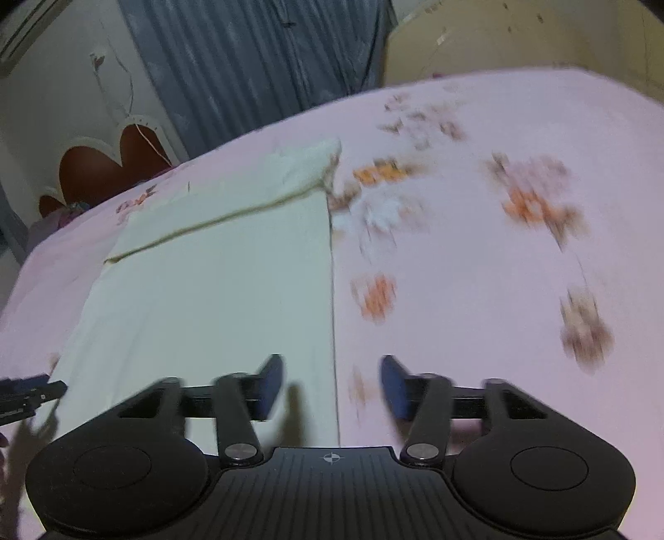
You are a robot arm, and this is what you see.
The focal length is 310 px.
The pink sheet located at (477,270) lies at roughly 22 centimetres from the camera.
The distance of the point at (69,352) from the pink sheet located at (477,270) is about 47 centimetres.
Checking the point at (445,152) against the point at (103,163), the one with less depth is the point at (445,152).
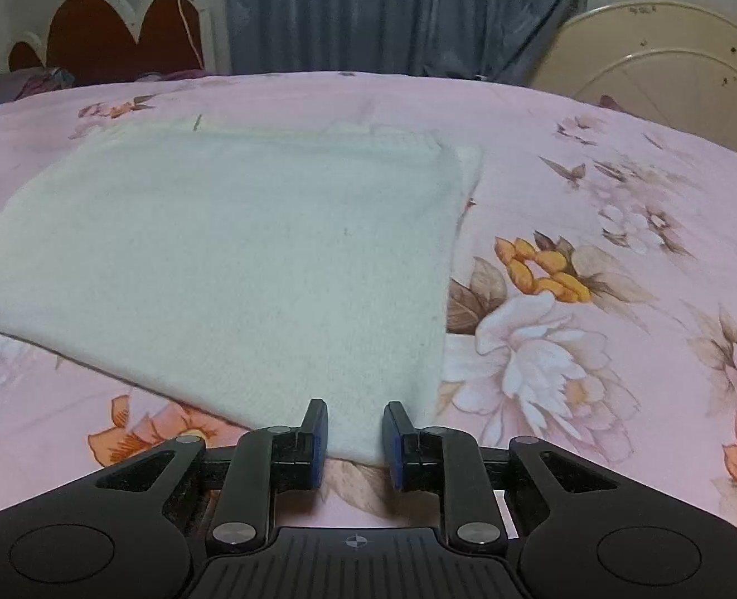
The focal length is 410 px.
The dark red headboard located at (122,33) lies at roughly 137 centimetres from the camera.
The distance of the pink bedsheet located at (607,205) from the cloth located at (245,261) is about 29 centimetres.
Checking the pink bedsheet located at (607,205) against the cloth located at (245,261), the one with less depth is the cloth.
